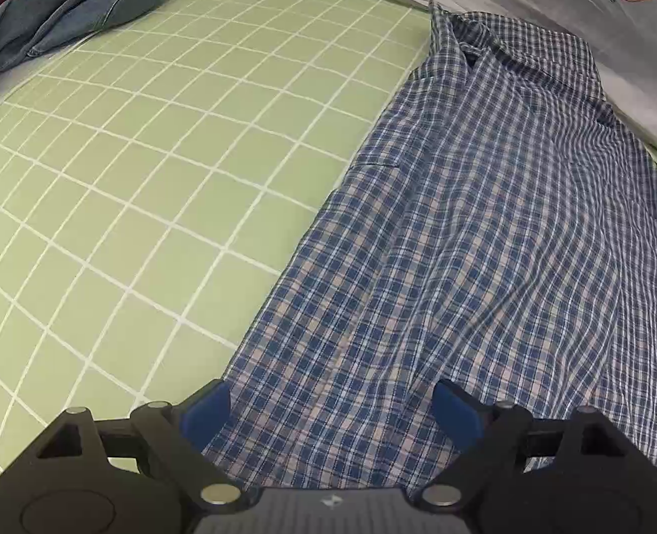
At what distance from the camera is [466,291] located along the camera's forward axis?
0.17 metres

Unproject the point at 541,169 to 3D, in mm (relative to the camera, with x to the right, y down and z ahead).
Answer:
(145, -70, 223)

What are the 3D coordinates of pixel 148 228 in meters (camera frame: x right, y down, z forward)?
(-0.108, -0.024, 0.206)

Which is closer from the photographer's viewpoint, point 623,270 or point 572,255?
point 572,255

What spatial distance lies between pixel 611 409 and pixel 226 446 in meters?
0.24

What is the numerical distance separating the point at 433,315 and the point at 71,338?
19.2 centimetres

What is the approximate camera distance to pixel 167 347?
17.8 centimetres

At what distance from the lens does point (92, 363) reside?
0.551 ft

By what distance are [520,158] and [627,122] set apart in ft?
0.97

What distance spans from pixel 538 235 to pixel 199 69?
0.29 m

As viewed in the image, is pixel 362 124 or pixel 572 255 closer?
pixel 572 255

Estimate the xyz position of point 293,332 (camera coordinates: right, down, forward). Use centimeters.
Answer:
(-1.7, 3.2, 18.1)

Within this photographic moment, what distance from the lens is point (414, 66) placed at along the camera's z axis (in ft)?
1.02

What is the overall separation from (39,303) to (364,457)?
0.20 meters

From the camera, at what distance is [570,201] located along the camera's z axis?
0.21 metres

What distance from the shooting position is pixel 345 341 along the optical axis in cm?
18.4

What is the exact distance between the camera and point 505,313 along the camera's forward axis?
17.2 centimetres

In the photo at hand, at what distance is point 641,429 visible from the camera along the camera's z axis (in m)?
0.18

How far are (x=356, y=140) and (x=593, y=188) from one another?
20.8 centimetres

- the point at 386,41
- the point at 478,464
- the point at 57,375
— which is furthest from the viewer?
the point at 386,41

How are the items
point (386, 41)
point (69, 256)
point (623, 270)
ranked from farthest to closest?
point (386, 41), point (623, 270), point (69, 256)

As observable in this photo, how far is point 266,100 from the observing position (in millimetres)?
264
